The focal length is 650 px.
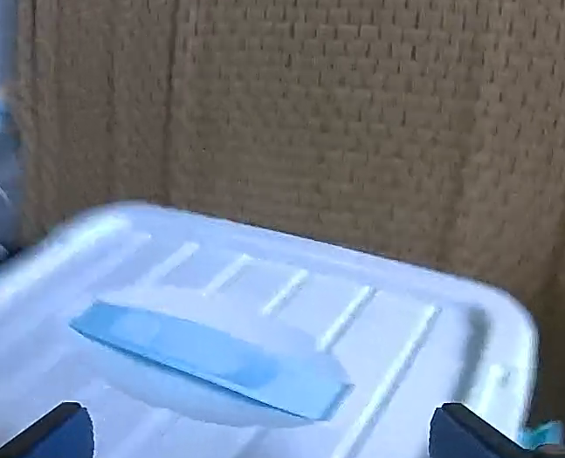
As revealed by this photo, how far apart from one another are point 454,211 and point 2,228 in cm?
42.1

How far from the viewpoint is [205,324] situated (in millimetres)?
279

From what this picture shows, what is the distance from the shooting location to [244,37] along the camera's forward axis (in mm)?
493

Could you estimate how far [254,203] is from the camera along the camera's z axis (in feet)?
1.734

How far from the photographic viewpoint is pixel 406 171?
1.534 feet

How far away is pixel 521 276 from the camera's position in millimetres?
441

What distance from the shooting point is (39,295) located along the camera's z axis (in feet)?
1.002

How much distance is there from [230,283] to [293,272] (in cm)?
3.1

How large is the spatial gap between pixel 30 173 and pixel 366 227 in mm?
345

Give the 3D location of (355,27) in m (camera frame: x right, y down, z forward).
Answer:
(0.054, -0.146, 0.456)

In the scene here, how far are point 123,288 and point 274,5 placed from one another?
0.887 ft

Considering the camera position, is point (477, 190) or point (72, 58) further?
point (72, 58)

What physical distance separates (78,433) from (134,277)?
19.6cm

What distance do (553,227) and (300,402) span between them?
0.272 m

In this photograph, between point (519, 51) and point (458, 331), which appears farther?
point (519, 51)

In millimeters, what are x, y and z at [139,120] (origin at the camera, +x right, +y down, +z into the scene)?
(-125, -96, 557)

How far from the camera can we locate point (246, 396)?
0.239 metres

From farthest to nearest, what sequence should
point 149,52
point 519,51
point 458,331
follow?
point 149,52 → point 519,51 → point 458,331

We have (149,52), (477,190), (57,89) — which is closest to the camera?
(477,190)

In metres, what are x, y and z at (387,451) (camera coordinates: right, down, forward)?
(0.036, 0.075, 0.211)

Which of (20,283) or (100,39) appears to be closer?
(20,283)

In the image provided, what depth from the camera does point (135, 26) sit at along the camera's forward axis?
53.1cm

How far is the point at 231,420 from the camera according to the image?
0.746ft
